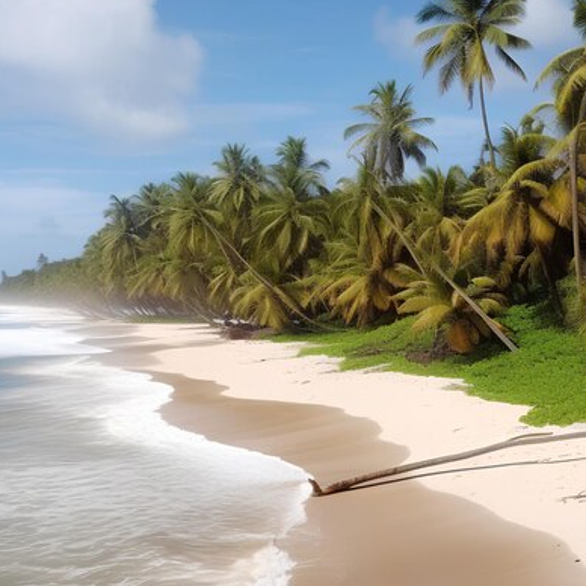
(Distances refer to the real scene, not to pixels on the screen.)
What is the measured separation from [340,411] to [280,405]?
192 cm

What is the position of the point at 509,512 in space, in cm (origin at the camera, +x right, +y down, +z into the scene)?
(236, 239, 742)

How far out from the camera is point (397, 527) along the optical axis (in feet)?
23.9

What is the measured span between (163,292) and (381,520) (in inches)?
2071

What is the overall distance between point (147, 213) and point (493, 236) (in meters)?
52.3

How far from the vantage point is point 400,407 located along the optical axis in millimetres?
14663

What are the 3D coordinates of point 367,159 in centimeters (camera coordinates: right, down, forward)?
(369, -648, 3526)

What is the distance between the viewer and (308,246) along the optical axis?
3766 centimetres

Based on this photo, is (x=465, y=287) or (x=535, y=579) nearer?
(x=535, y=579)

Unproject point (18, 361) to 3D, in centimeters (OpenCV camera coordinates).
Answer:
(-1150, 295, 3071)

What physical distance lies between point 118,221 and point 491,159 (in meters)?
51.0

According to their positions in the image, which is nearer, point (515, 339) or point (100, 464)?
point (100, 464)

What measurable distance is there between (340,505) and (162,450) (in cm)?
453

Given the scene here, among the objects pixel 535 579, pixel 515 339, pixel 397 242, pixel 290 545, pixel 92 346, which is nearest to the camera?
pixel 535 579

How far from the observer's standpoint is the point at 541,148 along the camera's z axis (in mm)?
20764

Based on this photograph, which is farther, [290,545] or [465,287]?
[465,287]

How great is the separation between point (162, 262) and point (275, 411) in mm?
43917

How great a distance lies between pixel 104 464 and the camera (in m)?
11.0

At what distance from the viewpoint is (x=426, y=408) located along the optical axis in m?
14.2

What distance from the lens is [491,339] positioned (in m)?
20.4

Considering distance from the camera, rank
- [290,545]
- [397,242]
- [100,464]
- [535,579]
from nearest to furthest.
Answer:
[535,579], [290,545], [100,464], [397,242]

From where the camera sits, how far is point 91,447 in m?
12.4

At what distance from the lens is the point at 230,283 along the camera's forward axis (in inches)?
1600
